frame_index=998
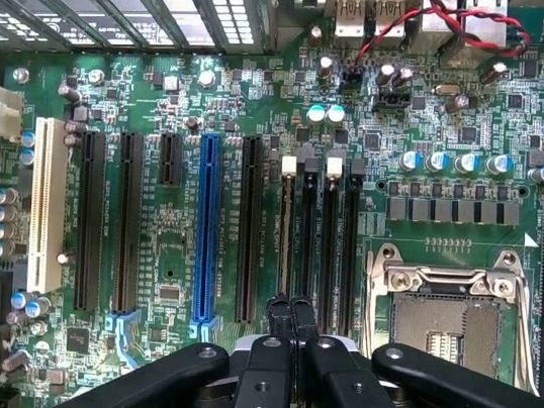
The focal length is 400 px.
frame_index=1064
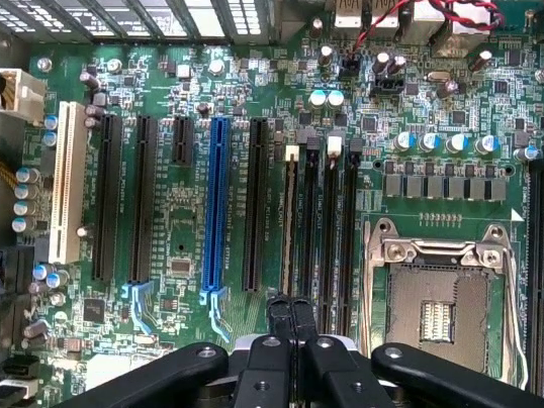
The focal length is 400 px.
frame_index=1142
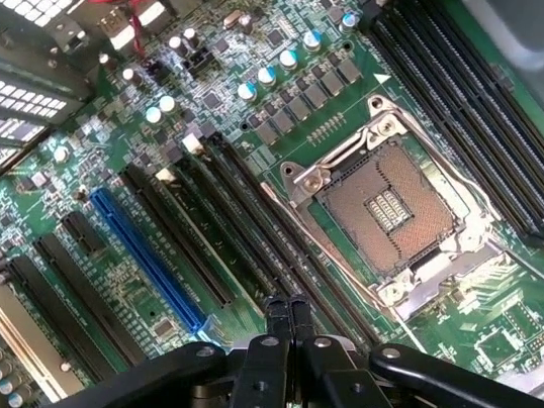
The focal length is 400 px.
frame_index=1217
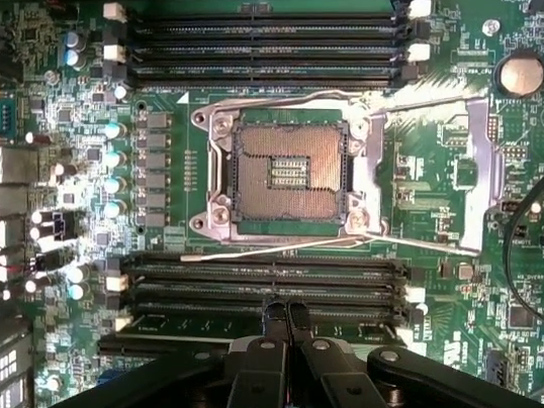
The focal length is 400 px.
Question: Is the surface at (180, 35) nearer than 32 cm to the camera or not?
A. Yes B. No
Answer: A.

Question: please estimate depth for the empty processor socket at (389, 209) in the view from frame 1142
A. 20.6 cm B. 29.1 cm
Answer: A.

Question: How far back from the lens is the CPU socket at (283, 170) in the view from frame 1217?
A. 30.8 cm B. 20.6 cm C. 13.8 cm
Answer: B.

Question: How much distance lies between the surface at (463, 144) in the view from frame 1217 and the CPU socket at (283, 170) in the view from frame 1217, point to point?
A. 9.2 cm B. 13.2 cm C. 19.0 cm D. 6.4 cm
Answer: A.

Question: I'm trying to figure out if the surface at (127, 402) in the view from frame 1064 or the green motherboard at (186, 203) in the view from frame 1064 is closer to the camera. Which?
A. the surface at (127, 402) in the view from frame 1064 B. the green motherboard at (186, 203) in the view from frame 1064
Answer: A.

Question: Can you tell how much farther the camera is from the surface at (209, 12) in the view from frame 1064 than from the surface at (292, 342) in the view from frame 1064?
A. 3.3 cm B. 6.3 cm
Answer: B.

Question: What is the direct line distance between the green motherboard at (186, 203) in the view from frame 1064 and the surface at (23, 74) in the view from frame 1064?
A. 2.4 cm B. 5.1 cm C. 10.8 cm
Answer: C.

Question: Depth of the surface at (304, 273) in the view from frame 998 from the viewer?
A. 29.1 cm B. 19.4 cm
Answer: B.

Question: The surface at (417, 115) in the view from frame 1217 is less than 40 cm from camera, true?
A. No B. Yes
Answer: B.

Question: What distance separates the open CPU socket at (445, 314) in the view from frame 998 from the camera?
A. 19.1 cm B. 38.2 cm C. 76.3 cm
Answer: A.

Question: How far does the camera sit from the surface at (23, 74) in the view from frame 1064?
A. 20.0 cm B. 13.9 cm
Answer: A.

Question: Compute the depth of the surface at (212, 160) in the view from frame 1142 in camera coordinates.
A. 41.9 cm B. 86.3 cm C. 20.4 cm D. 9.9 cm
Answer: C.

